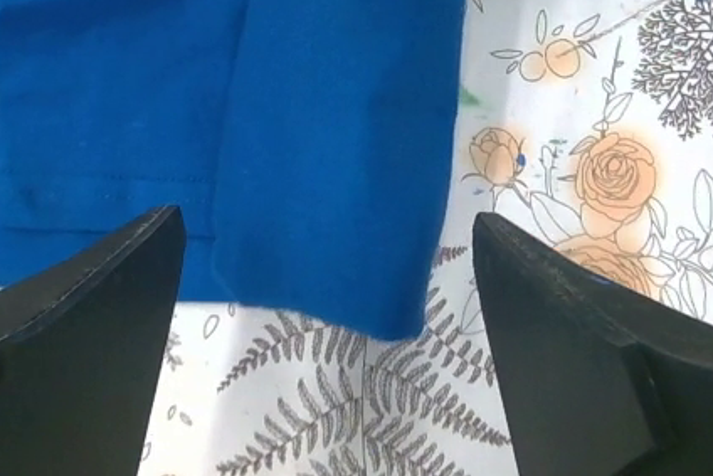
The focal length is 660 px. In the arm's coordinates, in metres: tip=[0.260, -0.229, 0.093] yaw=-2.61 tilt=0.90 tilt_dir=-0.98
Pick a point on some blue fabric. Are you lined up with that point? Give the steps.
Blue fabric: pixel (197, 5)
Where the gripper would land if lowered straight down: (332, 216)
Offset right in the image ≈ -0.048 m
Offset up in the image ≈ 0.066 m
Image right, in the arm's axes = (cos(yaw), sin(yaw)) = (cos(-2.61), sin(-2.61)) = (-0.862, -0.507)
Image up, in the arm's axes = (-sin(yaw), cos(yaw)) = (0.507, -0.862)
Move = offset right × image right + offset up × image up = -0.048 × (-0.862, -0.507) + 0.066 × (0.507, -0.862) = (0.075, -0.033) m
Target = tip + move = (0.260, -0.229) + (0.075, -0.033) = (0.335, -0.262) m
Length of the move = √(0.075² + (-0.033)²) = 0.082 m
Lined up (within 0.02 m)? 0.082 ≥ 0.02, so no
